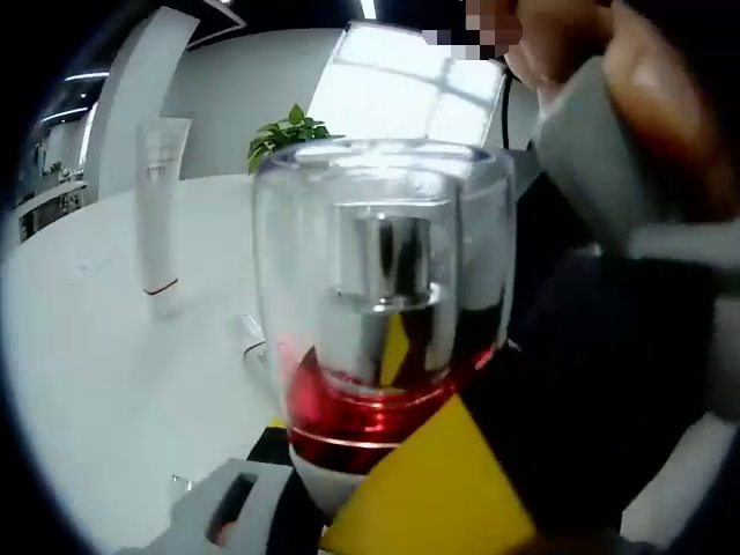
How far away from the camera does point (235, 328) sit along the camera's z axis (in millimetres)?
204

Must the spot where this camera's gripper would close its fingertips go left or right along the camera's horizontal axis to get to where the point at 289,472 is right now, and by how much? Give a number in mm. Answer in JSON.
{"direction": "left", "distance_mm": 24}

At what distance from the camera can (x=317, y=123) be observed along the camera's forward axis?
78.5 centimetres

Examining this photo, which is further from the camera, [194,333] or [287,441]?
[194,333]

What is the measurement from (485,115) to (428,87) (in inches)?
25.92

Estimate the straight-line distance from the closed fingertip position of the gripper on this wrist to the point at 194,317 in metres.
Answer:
0.20

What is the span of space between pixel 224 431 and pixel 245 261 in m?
0.26

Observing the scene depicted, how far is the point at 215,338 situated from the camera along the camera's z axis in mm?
186

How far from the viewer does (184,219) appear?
390 millimetres

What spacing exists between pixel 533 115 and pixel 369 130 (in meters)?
1.96

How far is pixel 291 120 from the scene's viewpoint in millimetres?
790

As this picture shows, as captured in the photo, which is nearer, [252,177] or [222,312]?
[222,312]

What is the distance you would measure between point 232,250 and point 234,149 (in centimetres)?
253.5

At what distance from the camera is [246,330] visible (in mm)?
209

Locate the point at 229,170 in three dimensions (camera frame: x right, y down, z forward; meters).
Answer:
(-1.642, -1.325, 2.029)

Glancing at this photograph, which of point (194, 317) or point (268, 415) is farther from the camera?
point (194, 317)

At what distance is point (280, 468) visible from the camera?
5.4cm

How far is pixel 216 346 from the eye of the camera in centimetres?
17.8

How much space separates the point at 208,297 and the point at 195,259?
0.350 ft

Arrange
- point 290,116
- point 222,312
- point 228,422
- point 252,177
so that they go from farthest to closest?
point 252,177 → point 290,116 → point 222,312 → point 228,422

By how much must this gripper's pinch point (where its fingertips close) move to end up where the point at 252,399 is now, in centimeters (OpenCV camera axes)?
(-9.3, 2.9, 2.7)

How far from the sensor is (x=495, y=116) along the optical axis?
189.5 centimetres

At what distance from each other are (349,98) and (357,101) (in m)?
0.09

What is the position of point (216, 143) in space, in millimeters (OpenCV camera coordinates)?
(-1810, -1640, 1857)

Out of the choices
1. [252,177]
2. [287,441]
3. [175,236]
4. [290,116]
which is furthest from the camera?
[252,177]

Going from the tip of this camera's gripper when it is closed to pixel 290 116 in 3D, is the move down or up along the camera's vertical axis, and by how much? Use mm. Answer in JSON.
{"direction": "up", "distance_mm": 784}

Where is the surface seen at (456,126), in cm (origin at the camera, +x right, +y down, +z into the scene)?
(75.4, -167.2, 196.0)
